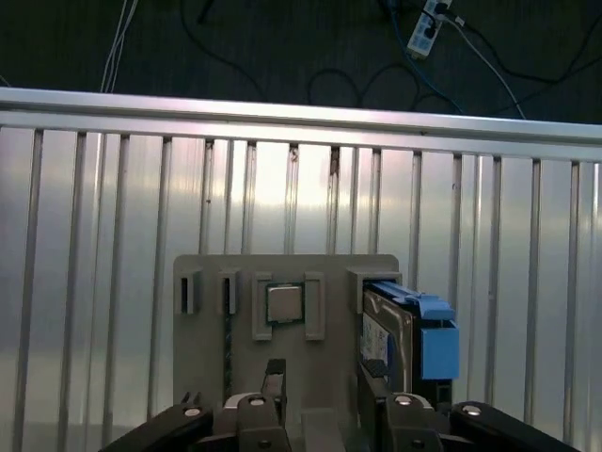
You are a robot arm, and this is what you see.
how about the disk @ x=388, y=330, is it farther than 10 centimeters from the camera
(Y/N)

Y

how about the small square processor chip @ x=283, y=303, is it farther than 20 centimeters from the camera
(Y/N)

Y

how about pixel x=582, y=189, is it farther than 70 centimeters from the camera
(Y/N)

N

how about pixel x=102, y=339, is it farther than 50 centimeters from the camera
(Y/N)

N

how about pixel x=87, y=298, is it farther than 22 centimeters from the camera
(Y/N)

Y

